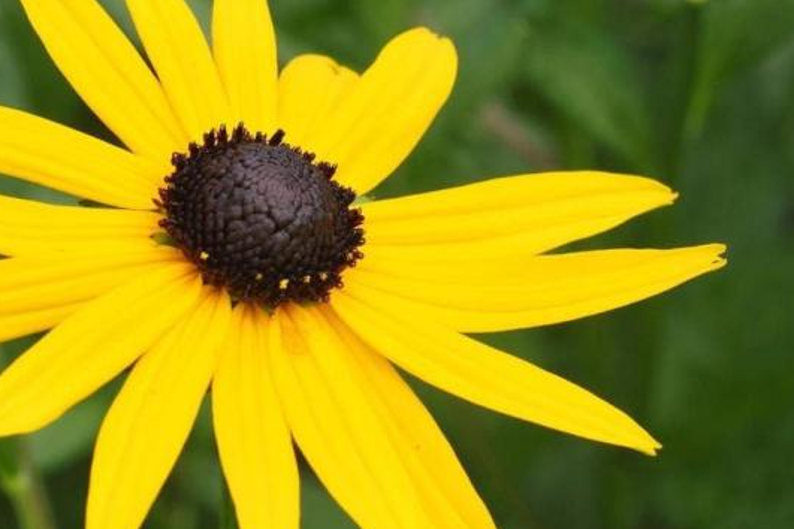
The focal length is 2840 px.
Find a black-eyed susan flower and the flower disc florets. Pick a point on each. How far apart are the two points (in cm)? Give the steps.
Black-eyed susan flower: pixel (247, 268), depth: about 21.2 cm
Flower disc florets: pixel (260, 217), depth: about 21.3 cm
Difference in the image plane: about 0.4 cm
Depth difference = 21.3 - 21.2 = 0.1 cm
Total distance = sqrt(difference in the image plane^2 + depth difference^2) = sqrt(0.4^2 + 0.1^2) = 0.4 cm
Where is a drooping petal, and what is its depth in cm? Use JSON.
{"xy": [531, 283], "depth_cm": 21.4}
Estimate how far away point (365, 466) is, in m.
0.20
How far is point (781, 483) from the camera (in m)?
0.32
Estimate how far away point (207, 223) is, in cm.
21.3
